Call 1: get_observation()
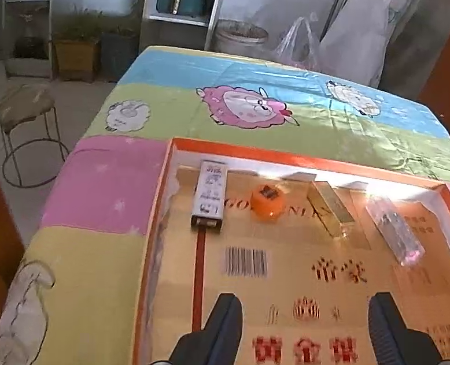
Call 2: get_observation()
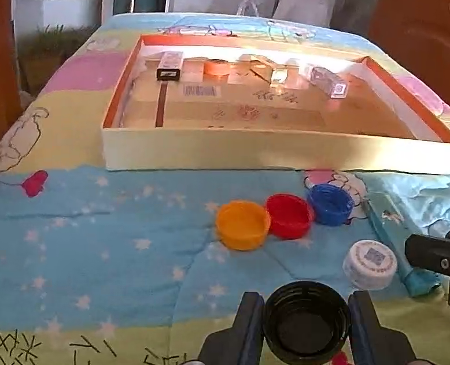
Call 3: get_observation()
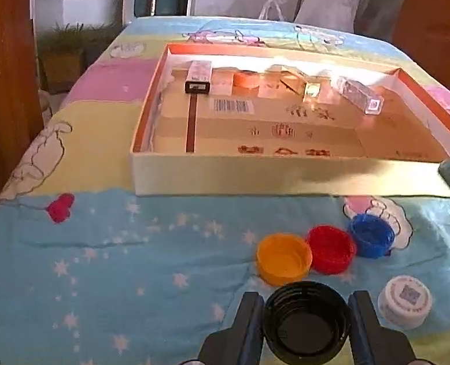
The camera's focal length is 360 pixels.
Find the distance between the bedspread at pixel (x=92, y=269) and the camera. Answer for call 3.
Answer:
Approximately 18.5 cm.
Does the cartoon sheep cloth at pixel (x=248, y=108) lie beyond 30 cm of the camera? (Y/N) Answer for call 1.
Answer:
Y
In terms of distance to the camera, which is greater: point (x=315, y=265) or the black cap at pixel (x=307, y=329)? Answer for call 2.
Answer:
Point (x=315, y=265).
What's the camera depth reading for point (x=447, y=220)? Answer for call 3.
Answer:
The depth is 23.1 cm.
